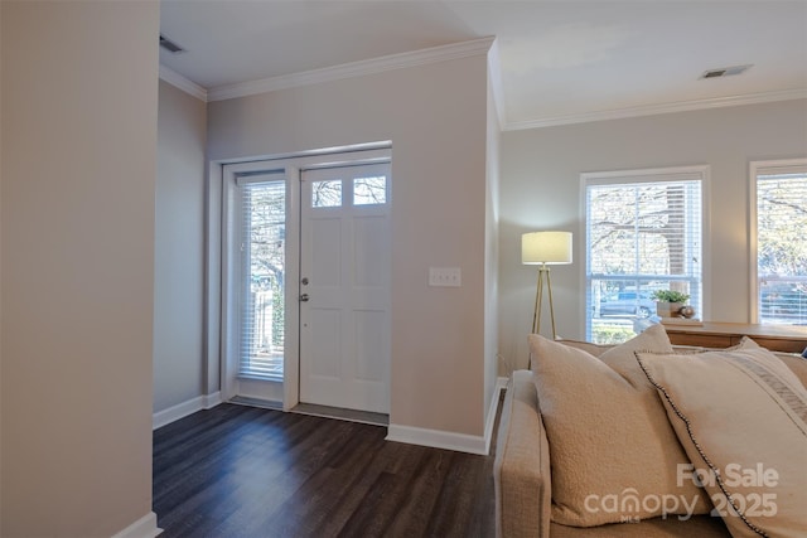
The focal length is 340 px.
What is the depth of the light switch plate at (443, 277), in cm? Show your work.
Edges: (428, 276), (461, 277)
True span ~ 23.0 cm
Span in the image = sqrt((461 - 428)**2 + (277 - 276)**2) = 33 px
Distance from the camera = focal length * true span / span in the image = 340 * 23.0 / 33 = 237.0 cm
